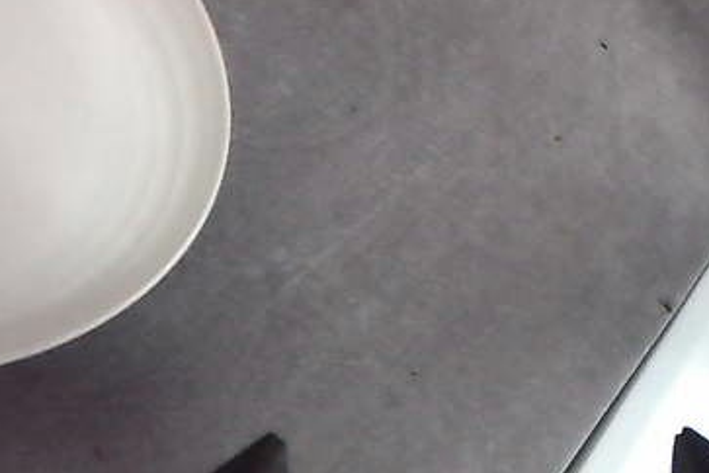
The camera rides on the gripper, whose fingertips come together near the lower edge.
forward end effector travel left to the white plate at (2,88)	20.9 centimetres
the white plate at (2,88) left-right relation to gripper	left
